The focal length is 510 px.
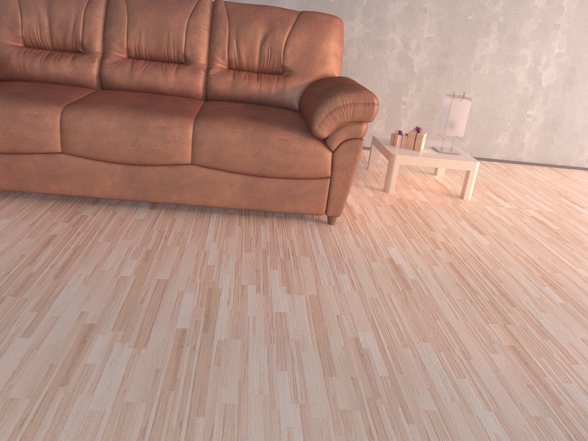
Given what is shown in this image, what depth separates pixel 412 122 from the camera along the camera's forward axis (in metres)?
4.07

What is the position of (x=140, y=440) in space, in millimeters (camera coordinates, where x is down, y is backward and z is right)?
(487, -1129, -341)

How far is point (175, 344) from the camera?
4.81 feet

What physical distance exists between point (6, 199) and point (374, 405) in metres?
1.90

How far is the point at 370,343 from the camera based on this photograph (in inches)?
62.1

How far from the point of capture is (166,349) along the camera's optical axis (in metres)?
1.44

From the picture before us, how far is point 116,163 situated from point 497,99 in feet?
10.1

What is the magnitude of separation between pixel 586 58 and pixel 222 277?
3.63 metres

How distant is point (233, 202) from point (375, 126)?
6.71 ft

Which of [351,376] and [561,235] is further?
[561,235]

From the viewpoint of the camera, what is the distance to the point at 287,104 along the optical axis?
9.24 ft

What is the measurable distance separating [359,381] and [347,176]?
116cm

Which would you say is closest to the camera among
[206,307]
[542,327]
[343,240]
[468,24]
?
[206,307]

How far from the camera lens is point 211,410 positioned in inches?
48.8

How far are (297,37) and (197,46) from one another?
1.79 feet

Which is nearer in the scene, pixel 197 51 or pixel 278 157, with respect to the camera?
pixel 278 157

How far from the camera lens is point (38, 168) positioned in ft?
7.35

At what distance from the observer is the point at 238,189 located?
7.69 ft

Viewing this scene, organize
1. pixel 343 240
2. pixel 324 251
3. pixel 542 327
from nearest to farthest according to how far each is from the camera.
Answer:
pixel 542 327 → pixel 324 251 → pixel 343 240

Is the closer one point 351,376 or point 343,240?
point 351,376

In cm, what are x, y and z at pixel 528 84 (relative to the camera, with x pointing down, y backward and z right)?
(-107, -403, 186)

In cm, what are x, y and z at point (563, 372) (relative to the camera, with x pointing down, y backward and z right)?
(46, -155, 82)

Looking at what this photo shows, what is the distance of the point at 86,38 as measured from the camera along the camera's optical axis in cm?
270
